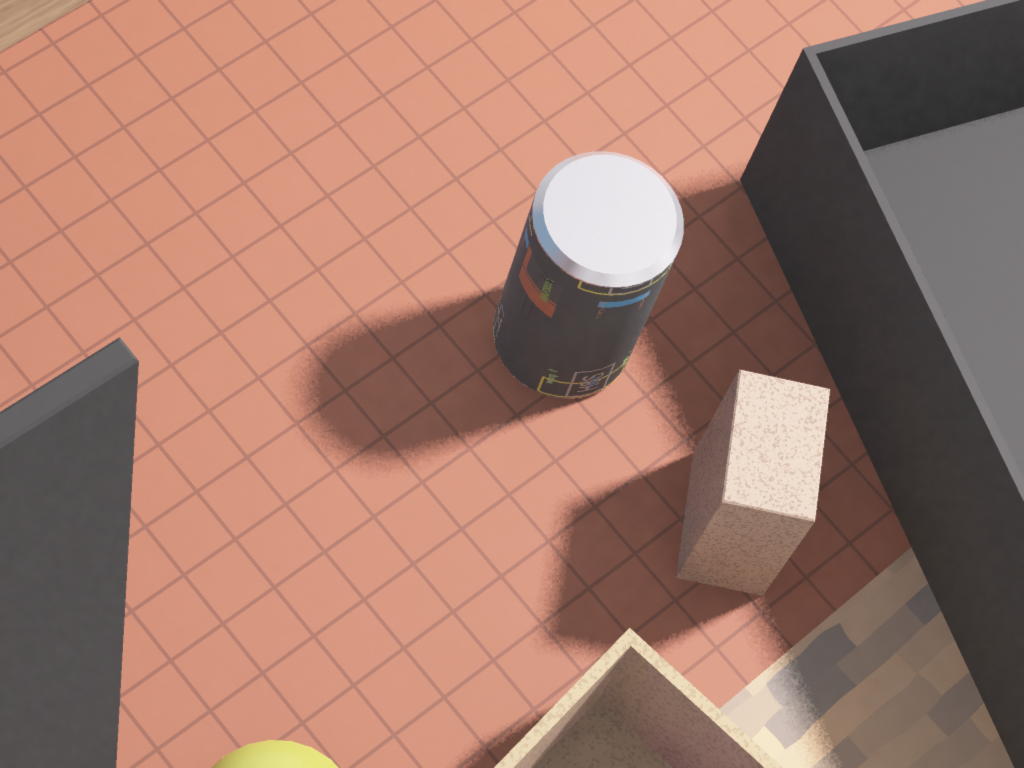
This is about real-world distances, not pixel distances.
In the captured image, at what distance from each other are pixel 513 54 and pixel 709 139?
10.5cm

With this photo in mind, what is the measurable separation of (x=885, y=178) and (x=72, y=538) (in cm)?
65.2

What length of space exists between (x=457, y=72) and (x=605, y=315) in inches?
8.02

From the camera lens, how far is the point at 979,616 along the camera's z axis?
1.126m

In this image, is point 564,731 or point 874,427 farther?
point 874,427

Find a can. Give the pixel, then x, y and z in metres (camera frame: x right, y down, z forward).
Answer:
(586, 273), at (0.031, -0.047, 1.070)

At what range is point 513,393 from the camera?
46.29 inches

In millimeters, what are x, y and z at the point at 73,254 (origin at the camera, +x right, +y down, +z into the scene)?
(-202, -60, 1171)

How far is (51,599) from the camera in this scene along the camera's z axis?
72.4cm

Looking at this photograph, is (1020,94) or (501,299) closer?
(501,299)

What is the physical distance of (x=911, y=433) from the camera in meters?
1.140

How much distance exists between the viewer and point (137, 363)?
0.622 m

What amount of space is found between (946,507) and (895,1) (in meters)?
0.307

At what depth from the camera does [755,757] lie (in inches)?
40.93

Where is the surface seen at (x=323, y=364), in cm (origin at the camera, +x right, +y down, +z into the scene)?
(-8.7, -0.9, 116.7)

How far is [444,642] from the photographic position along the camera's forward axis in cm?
111.9

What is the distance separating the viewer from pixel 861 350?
1165 mm

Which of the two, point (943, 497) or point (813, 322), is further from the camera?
point (813, 322)
